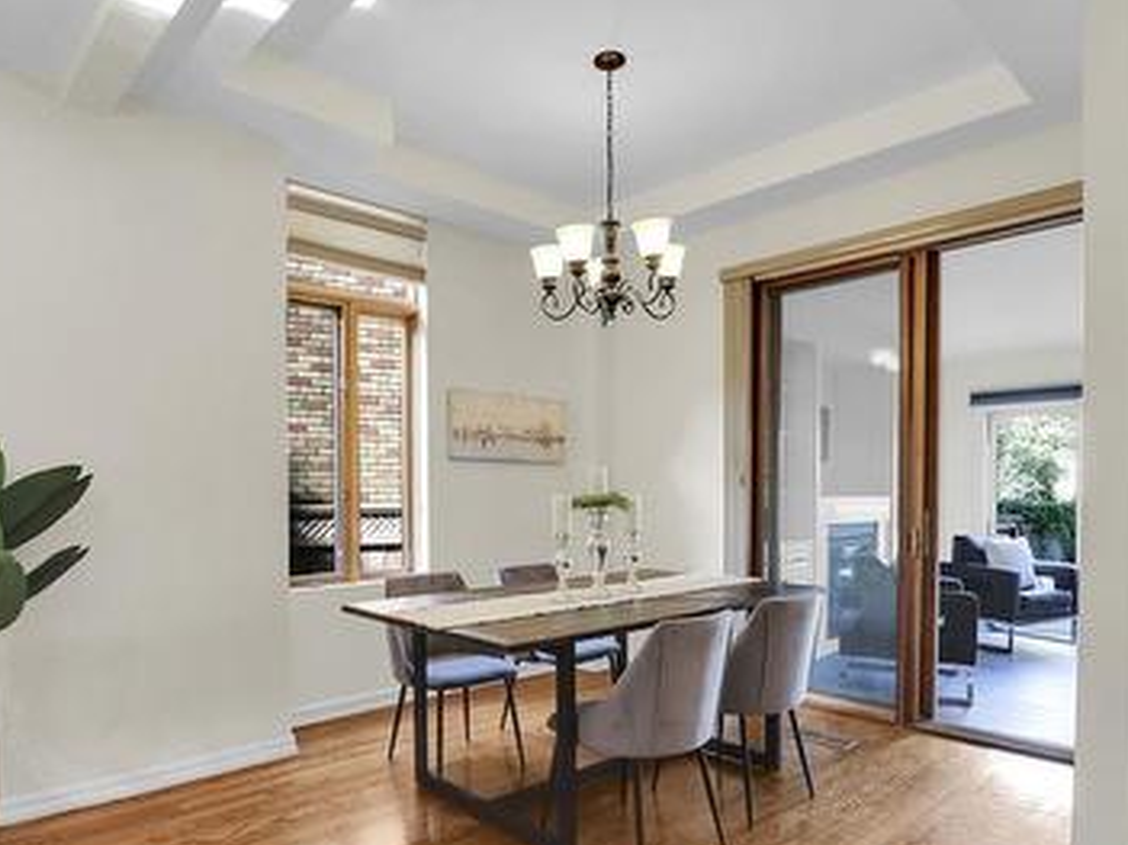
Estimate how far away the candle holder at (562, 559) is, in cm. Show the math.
Edges: (561, 531), (564, 595)
True span: about 27.4 cm
Span in the image = sqrt((564 - 561)^2 + (595 - 531)^2) = 64 px
Focal length: about 770 px
Distance from the camera = focal length * true span / span in the image = 770 * 27.4 / 64 = 329.7 cm
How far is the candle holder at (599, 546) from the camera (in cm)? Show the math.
Edges: (600, 508), (599, 593)
True span: about 36.4 cm
Span in the image = sqrt((600 - 599)^2 + (593 - 508)^2) = 85 px
Distance from the camera = focal length * true span / span in the image = 770 * 36.4 / 85 = 329.7 cm
